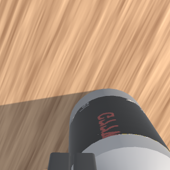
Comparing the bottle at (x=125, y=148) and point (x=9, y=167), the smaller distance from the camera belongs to the bottle at (x=125, y=148).
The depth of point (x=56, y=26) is 16.7 cm.
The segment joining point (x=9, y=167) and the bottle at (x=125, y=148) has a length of 12.3 cm.
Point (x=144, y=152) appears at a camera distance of 10.8 cm.
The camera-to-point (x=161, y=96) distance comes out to 18.6 cm.
